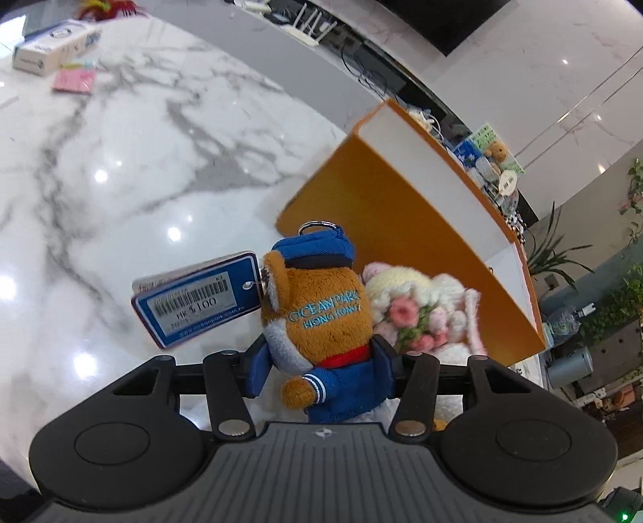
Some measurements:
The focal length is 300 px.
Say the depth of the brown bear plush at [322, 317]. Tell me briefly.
Around 12.4 centimetres.
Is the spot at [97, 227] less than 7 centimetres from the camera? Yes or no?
No.
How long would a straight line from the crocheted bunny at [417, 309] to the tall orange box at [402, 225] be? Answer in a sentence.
It's about 6.6 centimetres.
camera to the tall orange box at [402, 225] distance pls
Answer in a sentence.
That's 20.8 centimetres.
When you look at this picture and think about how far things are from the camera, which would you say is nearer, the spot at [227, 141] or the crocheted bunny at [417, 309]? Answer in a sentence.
The crocheted bunny at [417, 309] is nearer the lens.
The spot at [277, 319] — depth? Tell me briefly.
12.6 centimetres, roughly.
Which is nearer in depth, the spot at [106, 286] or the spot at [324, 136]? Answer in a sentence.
The spot at [106, 286] is closer to the camera.
